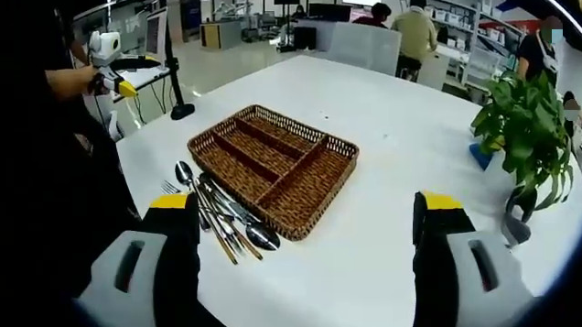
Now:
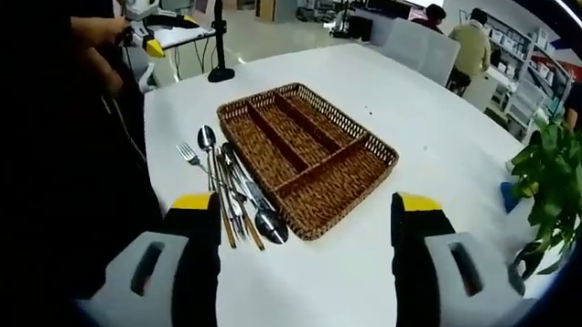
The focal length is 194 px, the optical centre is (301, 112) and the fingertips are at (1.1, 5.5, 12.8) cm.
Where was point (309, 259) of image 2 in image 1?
[301, 259]
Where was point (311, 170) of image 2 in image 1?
[283, 179]
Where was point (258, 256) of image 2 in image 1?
[258, 266]
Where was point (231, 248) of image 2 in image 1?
[233, 264]
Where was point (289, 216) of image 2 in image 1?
[275, 222]
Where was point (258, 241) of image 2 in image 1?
[255, 252]
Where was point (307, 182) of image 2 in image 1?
[282, 191]
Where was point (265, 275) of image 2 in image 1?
[267, 283]
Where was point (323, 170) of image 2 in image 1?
[294, 177]
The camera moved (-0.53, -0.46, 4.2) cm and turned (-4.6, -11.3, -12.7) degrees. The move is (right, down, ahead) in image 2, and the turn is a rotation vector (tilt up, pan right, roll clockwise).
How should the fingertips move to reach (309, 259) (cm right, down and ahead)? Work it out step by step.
In image 1: (301, 259)
Lens distortion: too large to triangulate
Depth by eye ≈ 23.4 cm
Right of the camera ≈ 1.2 cm
Down from the camera ≈ 22.6 cm
From the fingertips = (right, down, depth) - fingertips = (1.2, 22.6, 23.4) - (1.1, 5.5, 12.8) = (0.1, 17.1, 10.6) cm
Would closing now pinch that exact spot? no
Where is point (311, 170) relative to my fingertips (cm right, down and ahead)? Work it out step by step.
In image 1: (283, 179)
Lens distortion: small
With the camera's turn undone = (283, 179) rotated by (4.6, 11.3, 12.7) degrees = (309, 161)
Parallax in y = 161 - 170 = -9 px, too small to triangulate
Depth by eye ≈ 33.1 cm
Right of the camera ≈ 1.7 cm
Down from the camera ≈ 10.2 cm
From the fingertips = (right, down, depth) - fingertips = (1.7, 10.2, 33.1) - (1.1, 5.5, 12.8) = (0.6, 4.7, 20.3) cm
Would closing now pinch that exact spot? no
